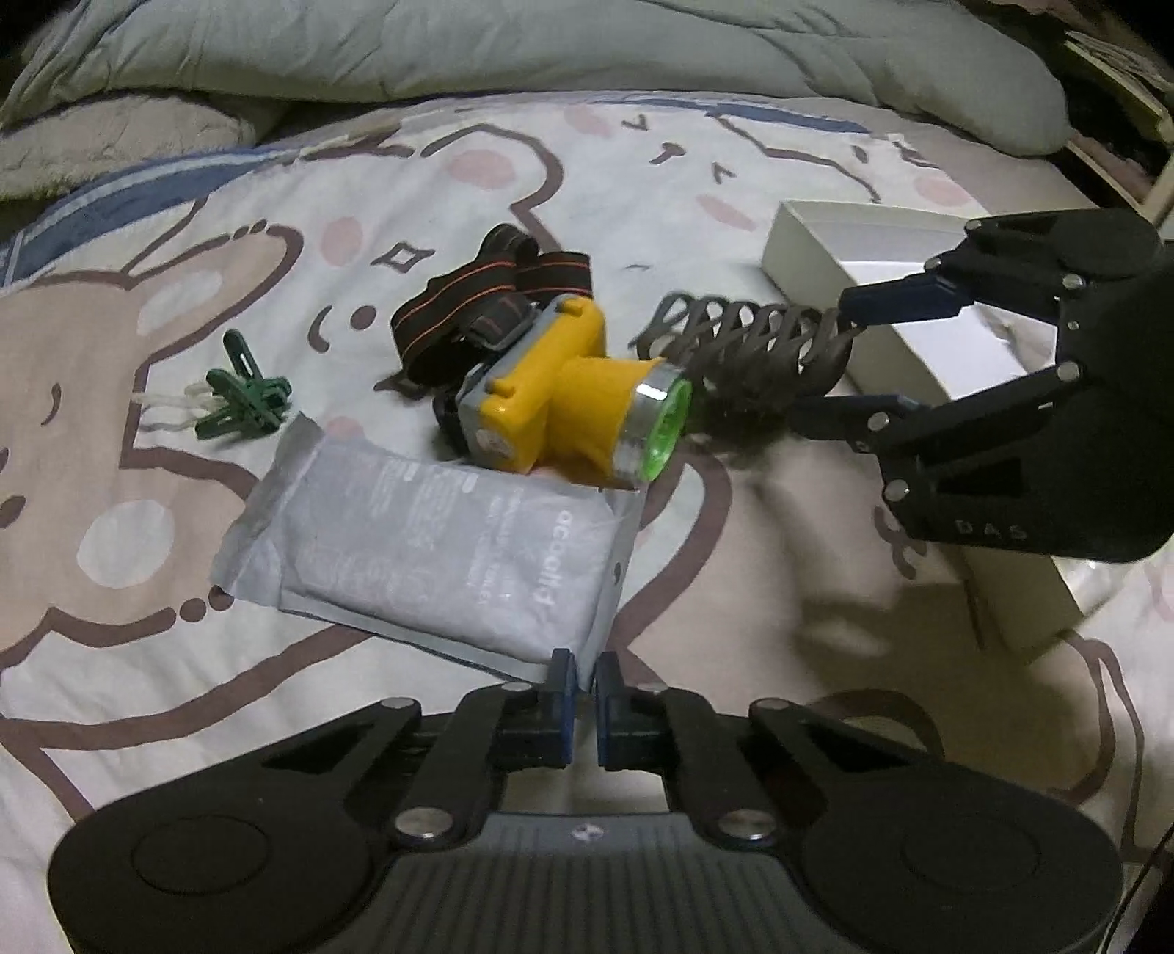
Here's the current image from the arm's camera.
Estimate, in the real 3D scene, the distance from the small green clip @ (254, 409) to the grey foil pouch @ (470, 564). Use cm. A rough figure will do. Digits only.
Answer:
13
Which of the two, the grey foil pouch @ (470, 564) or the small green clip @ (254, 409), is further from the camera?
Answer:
small green clip
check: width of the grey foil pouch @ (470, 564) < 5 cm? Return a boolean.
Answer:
False
